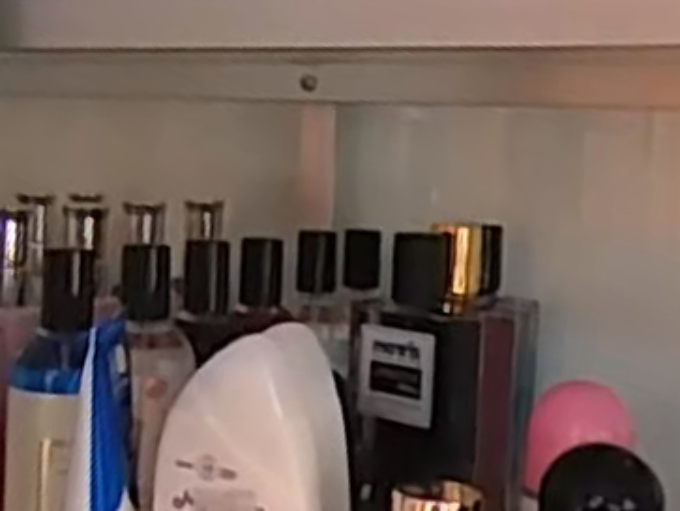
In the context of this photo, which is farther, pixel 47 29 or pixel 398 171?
pixel 398 171

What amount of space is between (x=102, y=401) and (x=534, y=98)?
1.270ft

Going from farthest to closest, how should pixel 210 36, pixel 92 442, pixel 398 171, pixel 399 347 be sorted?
pixel 398 171 > pixel 210 36 > pixel 399 347 > pixel 92 442

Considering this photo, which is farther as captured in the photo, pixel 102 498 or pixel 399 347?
pixel 399 347

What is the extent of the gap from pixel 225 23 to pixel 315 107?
72 millimetres

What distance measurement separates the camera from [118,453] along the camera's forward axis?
43.1 centimetres

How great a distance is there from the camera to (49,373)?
1.556ft

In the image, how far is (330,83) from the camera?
0.692 meters

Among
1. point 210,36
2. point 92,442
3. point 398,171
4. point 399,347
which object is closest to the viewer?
point 92,442

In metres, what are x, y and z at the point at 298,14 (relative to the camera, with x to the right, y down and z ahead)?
(-0.021, -0.123, 0.665)

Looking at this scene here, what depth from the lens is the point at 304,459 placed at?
0.423 m

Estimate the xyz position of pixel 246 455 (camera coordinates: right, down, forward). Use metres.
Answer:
(-0.030, 0.063, 0.415)

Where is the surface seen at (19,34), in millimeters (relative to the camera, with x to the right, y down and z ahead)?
(-152, -105, 612)

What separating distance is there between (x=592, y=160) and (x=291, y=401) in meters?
0.385

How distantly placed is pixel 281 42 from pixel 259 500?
1.040 feet

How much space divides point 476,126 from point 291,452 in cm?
35.6

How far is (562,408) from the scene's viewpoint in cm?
47.7

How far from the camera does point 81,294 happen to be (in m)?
0.481

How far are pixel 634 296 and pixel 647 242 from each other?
32 mm

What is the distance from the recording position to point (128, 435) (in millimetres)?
445

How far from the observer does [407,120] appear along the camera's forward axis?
0.720 m

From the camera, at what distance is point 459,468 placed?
576mm

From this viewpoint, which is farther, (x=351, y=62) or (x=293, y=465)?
(x=351, y=62)
